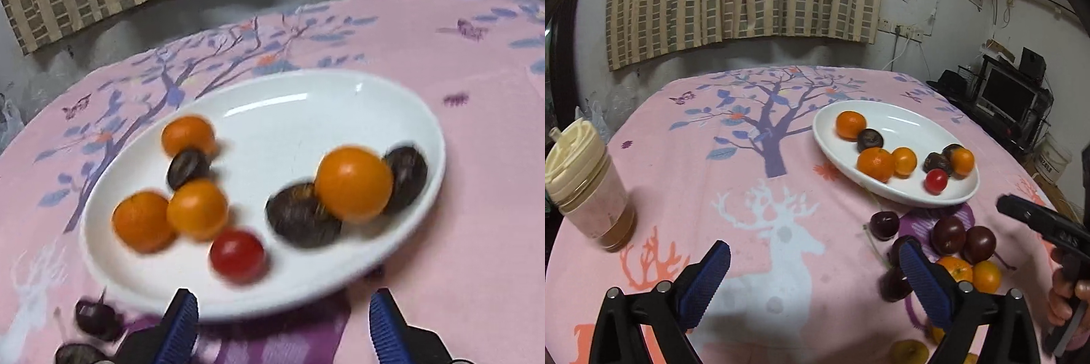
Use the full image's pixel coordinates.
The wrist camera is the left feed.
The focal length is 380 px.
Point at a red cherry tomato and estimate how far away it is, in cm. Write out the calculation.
Location: (237, 255)
Edge pixels: (217, 238), (260, 277)
Size in the image = sqrt((260 - 217)^2 + (277 - 238)^2) = 58 px
Actual size ≈ 3.0 cm
Depth = focal length * actual size / size in the image = 380 * 3.0 / 58 = 19.7 cm
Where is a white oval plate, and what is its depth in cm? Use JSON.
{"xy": [294, 101], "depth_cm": 33.5}
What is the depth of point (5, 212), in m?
0.368
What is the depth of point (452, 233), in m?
0.196
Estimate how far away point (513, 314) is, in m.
0.150
